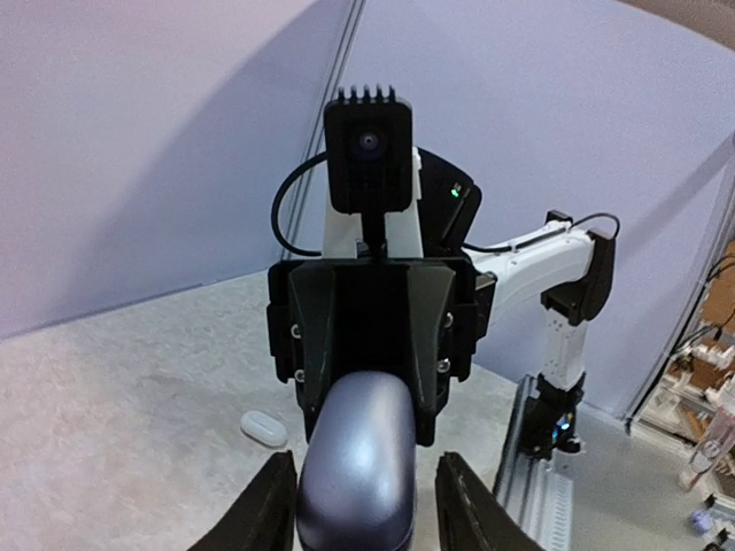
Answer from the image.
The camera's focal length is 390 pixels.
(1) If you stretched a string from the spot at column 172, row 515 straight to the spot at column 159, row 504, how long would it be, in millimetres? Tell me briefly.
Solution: Approximately 21 mm.
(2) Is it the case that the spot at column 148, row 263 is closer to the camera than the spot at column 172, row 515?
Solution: No
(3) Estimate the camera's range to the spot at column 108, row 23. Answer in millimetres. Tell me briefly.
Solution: About 421 mm from the camera.
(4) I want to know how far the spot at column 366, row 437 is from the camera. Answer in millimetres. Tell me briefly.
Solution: Roughly 82 mm from the viewpoint.
